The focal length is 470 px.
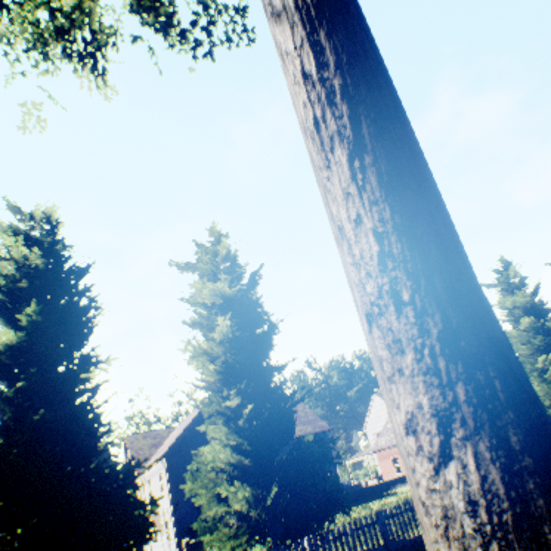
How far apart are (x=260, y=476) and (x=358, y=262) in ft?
48.8

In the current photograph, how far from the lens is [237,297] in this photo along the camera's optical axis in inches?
677

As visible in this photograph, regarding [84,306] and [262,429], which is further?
[262,429]

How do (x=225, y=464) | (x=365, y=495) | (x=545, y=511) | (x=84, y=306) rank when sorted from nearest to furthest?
1. (x=545, y=511)
2. (x=84, y=306)
3. (x=225, y=464)
4. (x=365, y=495)

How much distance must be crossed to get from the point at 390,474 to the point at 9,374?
39.1 m

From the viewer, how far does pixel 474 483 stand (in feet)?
5.34

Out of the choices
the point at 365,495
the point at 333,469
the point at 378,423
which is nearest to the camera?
the point at 365,495

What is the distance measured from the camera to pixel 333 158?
2.26 m

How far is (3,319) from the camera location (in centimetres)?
1267

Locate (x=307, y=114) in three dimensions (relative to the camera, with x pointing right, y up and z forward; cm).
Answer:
(17, 82, 240)

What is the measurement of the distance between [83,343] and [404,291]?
1354 cm

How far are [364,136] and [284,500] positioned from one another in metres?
13.7

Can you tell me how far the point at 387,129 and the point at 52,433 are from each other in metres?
12.9

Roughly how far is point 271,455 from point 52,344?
735cm

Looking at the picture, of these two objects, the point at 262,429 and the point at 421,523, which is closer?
the point at 421,523

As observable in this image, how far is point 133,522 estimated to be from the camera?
1143 cm

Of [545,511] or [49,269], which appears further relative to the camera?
[49,269]

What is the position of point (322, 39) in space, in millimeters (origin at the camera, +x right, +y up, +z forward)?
(249, 1210, 2413)

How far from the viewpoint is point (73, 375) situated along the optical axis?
41.6 feet

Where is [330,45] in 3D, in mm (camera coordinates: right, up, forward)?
(285, 1174, 2397)

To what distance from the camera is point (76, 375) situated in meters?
12.7

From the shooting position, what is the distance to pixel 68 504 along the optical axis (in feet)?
36.7

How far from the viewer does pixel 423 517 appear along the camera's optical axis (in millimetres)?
1813
